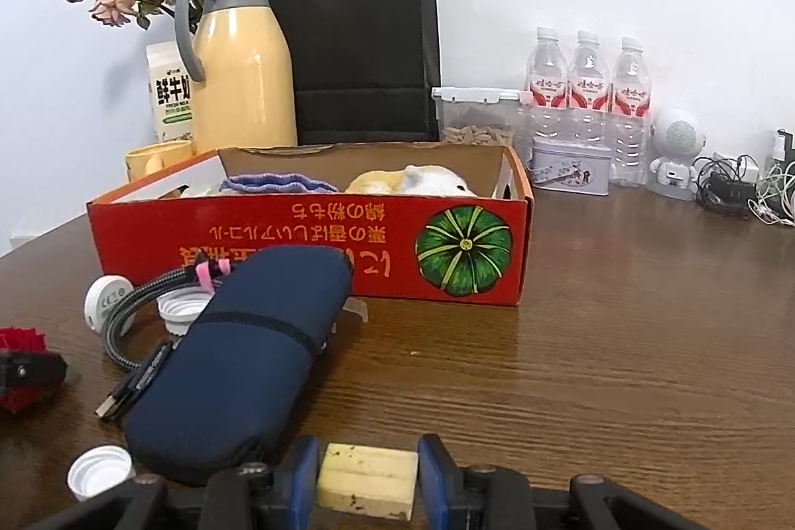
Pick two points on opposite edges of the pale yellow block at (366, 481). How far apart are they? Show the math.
True size ~ 1.9 cm
Edges: (362, 514), (371, 447)
Apparent size = sqrt((371 - 362)**2 + (514 - 447)**2) = 68 px
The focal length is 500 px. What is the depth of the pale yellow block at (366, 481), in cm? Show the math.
Distance from the camera = focal length * true size / apparent size = 500 * 1.9 / 68 = 14.0 cm
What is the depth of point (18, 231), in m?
1.154
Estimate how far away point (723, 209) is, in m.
0.541
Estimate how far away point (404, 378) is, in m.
0.247
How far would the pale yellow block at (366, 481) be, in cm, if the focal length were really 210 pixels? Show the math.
Distance from the camera = focal length * true size / apparent size = 210 * 1.9 / 68 = 5.9 cm
